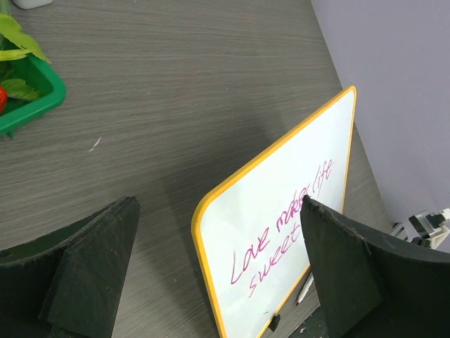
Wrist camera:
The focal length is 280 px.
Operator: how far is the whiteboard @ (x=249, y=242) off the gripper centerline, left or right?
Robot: Right by 0.029 m.
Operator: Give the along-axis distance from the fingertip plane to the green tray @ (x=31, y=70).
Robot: 0.178 m.
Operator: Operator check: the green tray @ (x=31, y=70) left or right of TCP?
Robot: Left.
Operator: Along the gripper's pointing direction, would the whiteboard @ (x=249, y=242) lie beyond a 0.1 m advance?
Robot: No.
